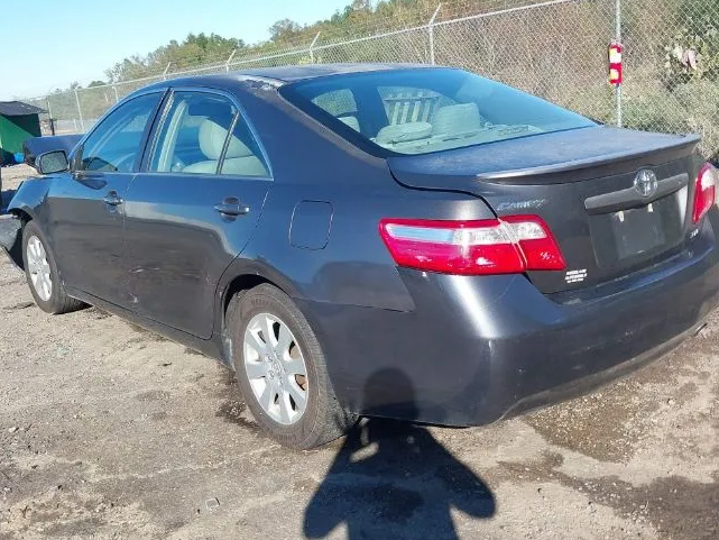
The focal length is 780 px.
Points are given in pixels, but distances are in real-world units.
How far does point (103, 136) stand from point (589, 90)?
30.3 feet

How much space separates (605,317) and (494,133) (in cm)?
104

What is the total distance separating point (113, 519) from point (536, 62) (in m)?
11.3

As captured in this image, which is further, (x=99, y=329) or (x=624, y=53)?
(x=624, y=53)

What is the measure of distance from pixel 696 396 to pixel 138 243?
286 centimetres

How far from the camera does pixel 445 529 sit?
2763 millimetres

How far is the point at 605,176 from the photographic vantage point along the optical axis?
2.87m

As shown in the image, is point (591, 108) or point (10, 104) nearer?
point (591, 108)

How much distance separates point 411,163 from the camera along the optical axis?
291cm

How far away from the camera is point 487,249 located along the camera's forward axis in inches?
104

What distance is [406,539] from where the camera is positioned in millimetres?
2710

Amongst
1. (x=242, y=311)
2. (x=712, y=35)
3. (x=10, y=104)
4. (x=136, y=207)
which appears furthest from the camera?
(x=10, y=104)

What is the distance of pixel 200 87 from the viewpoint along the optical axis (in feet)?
13.1

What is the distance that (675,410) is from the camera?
3570mm

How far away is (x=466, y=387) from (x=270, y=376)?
104 cm

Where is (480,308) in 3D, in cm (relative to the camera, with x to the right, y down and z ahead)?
(40, 13, 262)

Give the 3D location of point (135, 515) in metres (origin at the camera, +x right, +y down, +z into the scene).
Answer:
(-0.86, 0.95, 2.98)

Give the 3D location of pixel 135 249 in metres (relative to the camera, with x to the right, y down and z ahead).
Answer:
(-1.21, -0.11, 4.17)

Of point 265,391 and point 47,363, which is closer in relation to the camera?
point 265,391

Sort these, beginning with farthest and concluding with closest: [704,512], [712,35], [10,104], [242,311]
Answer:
[10,104] → [712,35] → [242,311] → [704,512]

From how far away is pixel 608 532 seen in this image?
8.82 ft

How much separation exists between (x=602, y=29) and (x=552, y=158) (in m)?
10.0

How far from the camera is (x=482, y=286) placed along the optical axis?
264 cm
